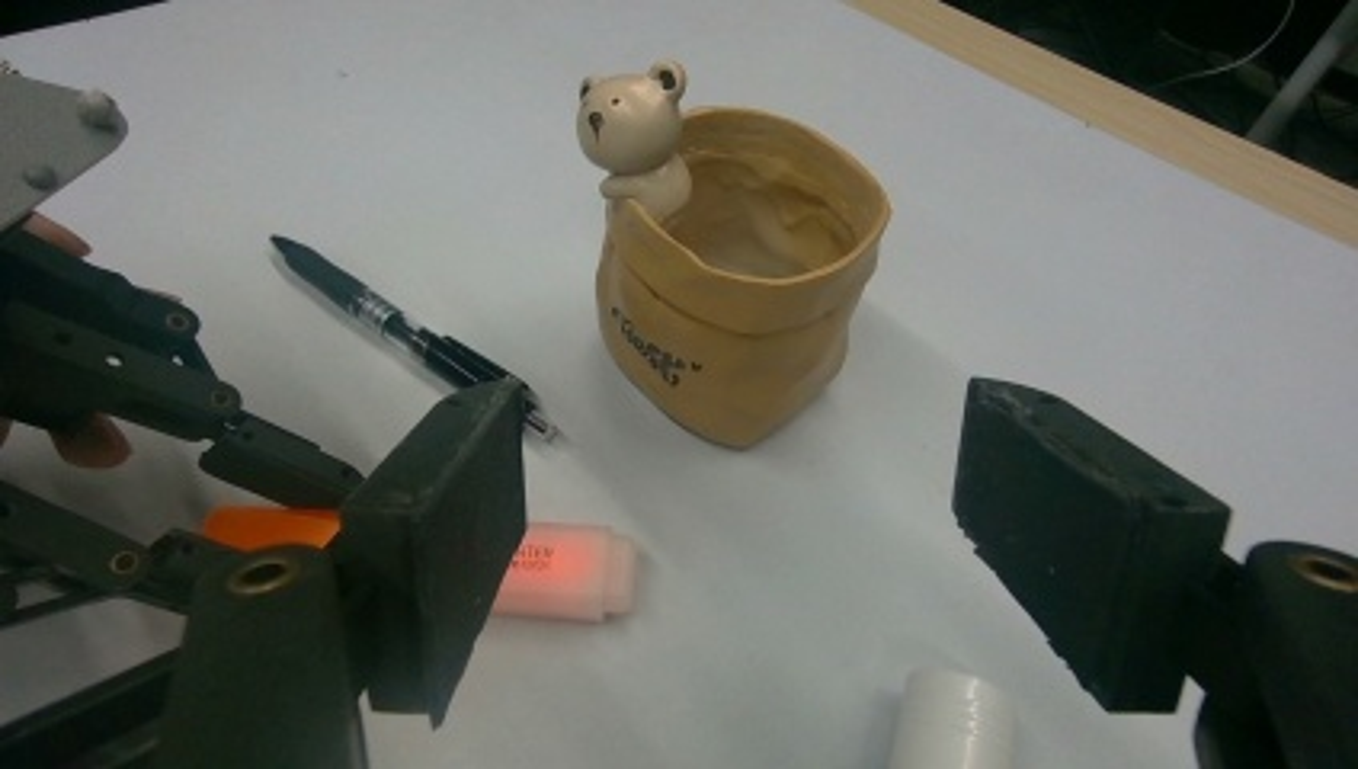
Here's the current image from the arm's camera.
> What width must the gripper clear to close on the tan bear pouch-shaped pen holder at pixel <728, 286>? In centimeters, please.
7 centimeters
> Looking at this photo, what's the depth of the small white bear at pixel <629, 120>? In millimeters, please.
169 millimeters
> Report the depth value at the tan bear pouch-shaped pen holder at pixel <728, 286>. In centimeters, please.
17 centimeters
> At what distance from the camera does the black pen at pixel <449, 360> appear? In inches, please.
9 inches
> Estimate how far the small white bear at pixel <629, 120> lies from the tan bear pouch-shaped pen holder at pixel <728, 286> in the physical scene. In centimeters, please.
5 centimeters
